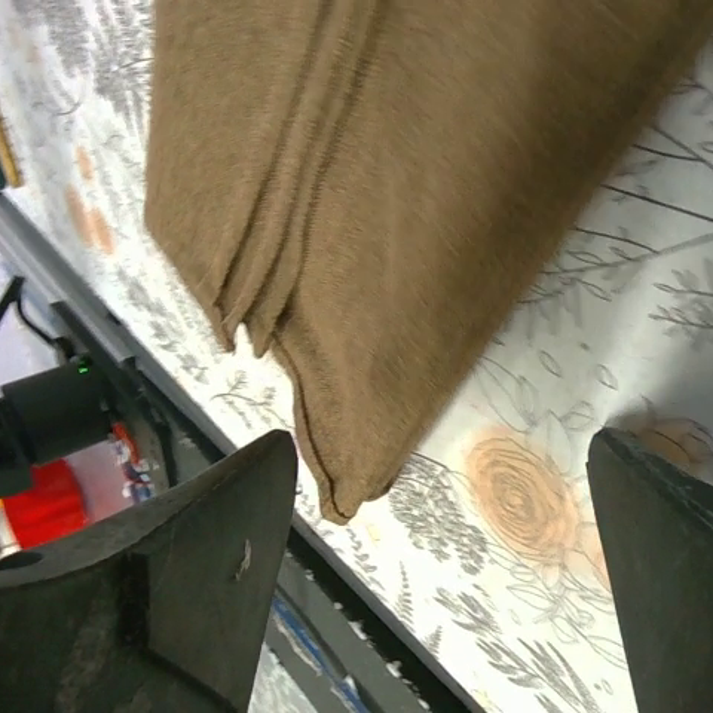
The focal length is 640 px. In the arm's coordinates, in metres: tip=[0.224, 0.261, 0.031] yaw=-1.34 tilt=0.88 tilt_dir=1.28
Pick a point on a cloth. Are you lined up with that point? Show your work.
Cloth: at (394, 137)
Going straight down, the gripper lands at: (522, 398)
Gap right in the image ≈ -0.037 m
Gap up in the image ≈ 0.062 m
Image right, in the arm's axes = (cos(yaw), sin(yaw)) = (cos(-1.34), sin(-1.34)) = (0.229, -0.973)
Image up, in the arm's axes = (-sin(yaw), cos(yaw)) = (0.973, 0.229)
Move = gap right · image right + gap up · image up = -0.037 · (0.229, -0.973) + 0.062 · (0.973, 0.229) = (0.052, 0.050) m
Target = tip + move = (0.224, 0.261) + (0.052, 0.050) = (0.276, 0.311) m
Distance to move = √(0.052² + 0.050²) = 0.072 m
Lined up (within 0.02 m)? 0.072 ≥ 0.02, so no
